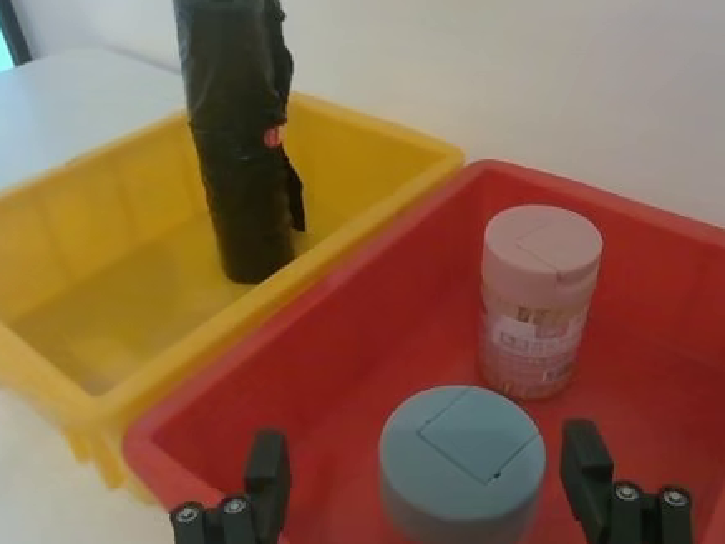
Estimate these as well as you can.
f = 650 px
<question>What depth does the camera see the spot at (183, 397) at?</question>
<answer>9.1 in</answer>
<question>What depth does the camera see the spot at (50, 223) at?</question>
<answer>14.5 in</answer>
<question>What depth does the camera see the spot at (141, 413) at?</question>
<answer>9.3 in</answer>
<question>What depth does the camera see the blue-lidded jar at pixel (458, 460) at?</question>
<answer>7.3 in</answer>
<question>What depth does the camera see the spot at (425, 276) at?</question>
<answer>13.0 in</answer>
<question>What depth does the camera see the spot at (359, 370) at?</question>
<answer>12.3 in</answer>
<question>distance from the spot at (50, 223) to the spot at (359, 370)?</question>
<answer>7.6 in</answer>
